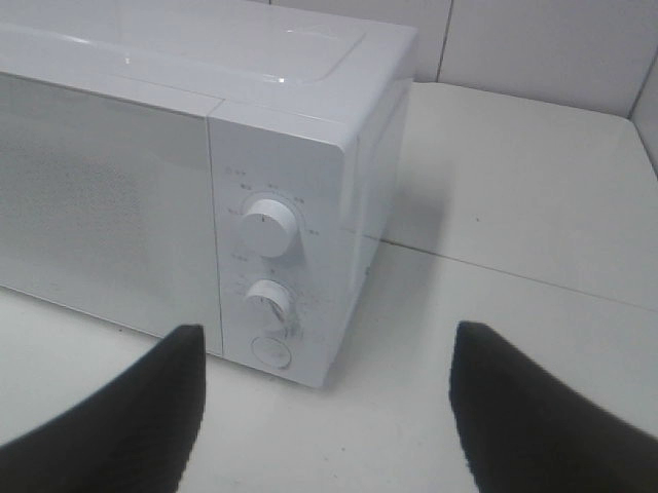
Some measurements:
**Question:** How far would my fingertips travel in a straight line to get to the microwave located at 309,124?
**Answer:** 23.1 cm

